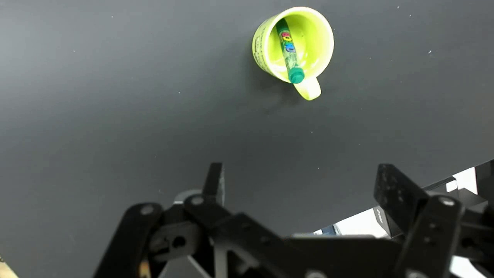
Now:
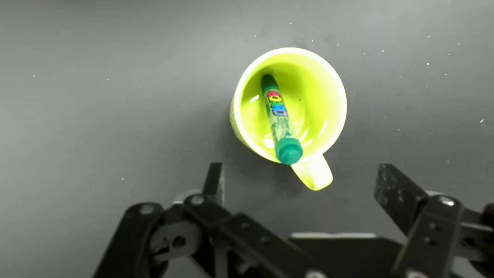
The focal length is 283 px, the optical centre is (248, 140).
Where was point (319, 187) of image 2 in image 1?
[312, 98]
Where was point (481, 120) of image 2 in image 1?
[430, 51]
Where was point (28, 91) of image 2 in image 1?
[108, 28]
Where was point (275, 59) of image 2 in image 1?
[289, 13]
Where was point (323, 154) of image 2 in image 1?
[316, 77]
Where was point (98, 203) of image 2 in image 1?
[163, 109]
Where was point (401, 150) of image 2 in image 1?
[370, 72]
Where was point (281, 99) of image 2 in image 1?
[291, 38]
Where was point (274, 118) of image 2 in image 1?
[287, 53]
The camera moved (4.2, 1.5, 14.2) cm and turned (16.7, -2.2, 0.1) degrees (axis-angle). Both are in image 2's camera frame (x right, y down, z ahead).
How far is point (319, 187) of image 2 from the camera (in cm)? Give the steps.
Same point in image 1: (312, 98)
Lens distortion: small
Corrected for the turn = (312, 98) rotated by (-16.7, 2.2, -0.1) degrees = (324, 181)
Shift in y = 181 - 187 = -6 px, too small to triangulate
Depth by eye ≈ 24.3 cm
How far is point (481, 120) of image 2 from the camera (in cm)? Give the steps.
Same point in image 1: (430, 51)
Lens distortion: small
Corrected for the turn = (430, 51) rotated by (-16.7, 2.2, -0.1) degrees = (437, 135)
Shift in x = 437 - 481 = -44 px
Pixels from centre = 437 - 248 = 189 px
Depth = (focal length · move right - pixels from centre · move ahead) / shift = (283 · 4.2 - 189 · 14.2) / (-44) = (1188.6 - 2683.8) / (-44) = -1495.2 / (-44) = 34.0 cm
